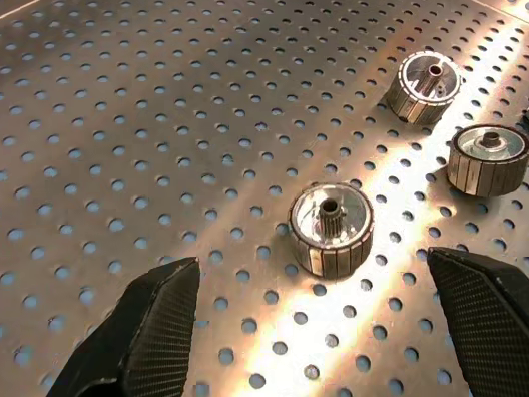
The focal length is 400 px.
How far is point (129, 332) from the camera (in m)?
0.068
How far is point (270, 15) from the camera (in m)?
0.315
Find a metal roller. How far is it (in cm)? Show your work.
Location: (489, 153)
Opposite edges: (485, 197), (493, 125)
Size in the image = sqrt((493 - 485)^2 + (197 - 125)^2) = 72 px
True size: about 4.4 cm
Depth = focal length * true size / size in the image = 400 * 4.4 / 72 = 24.4 cm
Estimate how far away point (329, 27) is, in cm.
31.7
